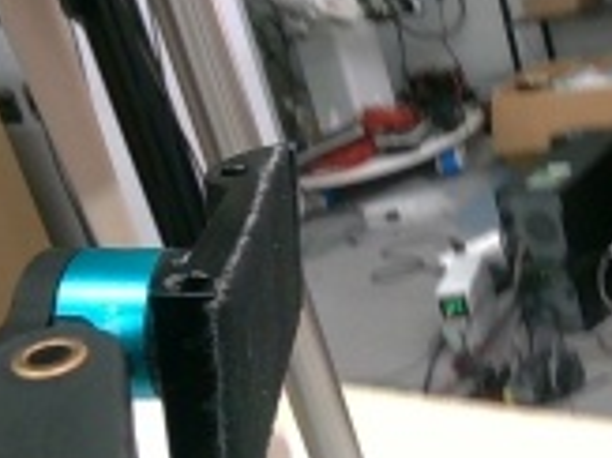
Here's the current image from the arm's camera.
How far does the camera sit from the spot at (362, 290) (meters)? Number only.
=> 2.36
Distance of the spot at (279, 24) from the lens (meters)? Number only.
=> 3.13
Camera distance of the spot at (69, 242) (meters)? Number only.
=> 2.24
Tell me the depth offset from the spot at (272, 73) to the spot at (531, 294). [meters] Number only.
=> -1.47
